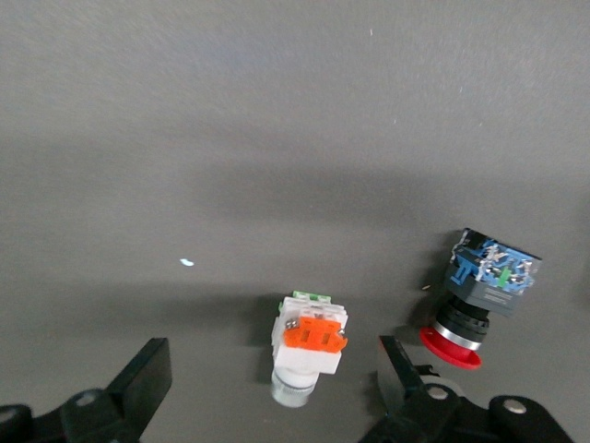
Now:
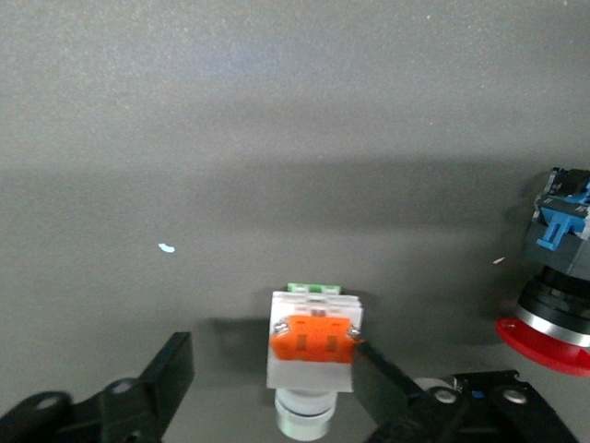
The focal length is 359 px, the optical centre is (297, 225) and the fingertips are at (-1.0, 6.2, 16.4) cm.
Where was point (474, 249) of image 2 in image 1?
[410, 277]
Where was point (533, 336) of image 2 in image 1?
[442, 341]
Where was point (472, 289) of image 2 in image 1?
[406, 305]
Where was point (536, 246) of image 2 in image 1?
[449, 280]
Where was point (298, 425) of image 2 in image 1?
[287, 395]
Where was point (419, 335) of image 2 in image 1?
[368, 332]
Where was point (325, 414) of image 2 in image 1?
[309, 389]
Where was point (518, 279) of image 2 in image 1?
[437, 301]
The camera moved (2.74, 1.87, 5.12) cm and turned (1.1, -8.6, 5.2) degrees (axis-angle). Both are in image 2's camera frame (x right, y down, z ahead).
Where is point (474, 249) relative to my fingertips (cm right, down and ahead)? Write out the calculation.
Match in image 1: (410, 277)
Lens distortion: small
Corrected for the turn = (410, 277) rotated by (-1.1, 8.6, -5.2) degrees = (478, 274)
Shift in y = 274 - 249 = 25 px
Pixels from centre = 274 - 225 = 49 px
Depth = (focal length * move down - pixels from centre * move ahead) / shift = (359 * 1.87 - 49 * 5.12) / 25 = (671.33 - 250.88) / 25 = 420.45 / 25 = 16.8 cm
Right of the camera = (x - centre x) * depth / focal length = (474 - 297) * 16.8 / 359 = 8.3 cm
Down from the camera = (y - centre y) * depth / focal length = (249 - 225) * 16.8 / 359 = 1.1 cm
Offset = (right, down, depth) - fingertips = (8.3, 1.1, 16.8) - (-1.0, 6.2, 16.4) = (9.3, -5.1, 0.4) cm
Between the fingers? no
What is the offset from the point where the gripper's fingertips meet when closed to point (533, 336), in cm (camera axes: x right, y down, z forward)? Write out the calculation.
Match in image 1: (442, 341)
Lens distortion: small
Corrected for the turn = (442, 341) rotated by (-1.1, 8.6, -5.2) degrees = (522, 341)
Shift in x = 522 - 533 = -11 px
Pixels from centre = 522 - 297 = 225 px
Depth = (focal length * move right - pixels from centre * move ahead) / shift = (359 * 2.74 - 225 * 5.12) / (-11) = (983.66 - 1152) / (-11) = -168.34 / (-11) = 15.3 cm
Right of the camera = (x - centre x) * depth / focal length = (533 - 297) * 15.3 / 359 = 10.1 cm
Down from the camera = (y - centre y) * depth / focal length = (336 - 225) * 15.3 / 359 = 4.7 cm
Offset = (right, down, depth) - fingertips = (10.1, 4.7, 15.3) - (-1.0, 6.2, 16.4) = (11.1, -1.5, -1.1) cm
Between the fingers? no
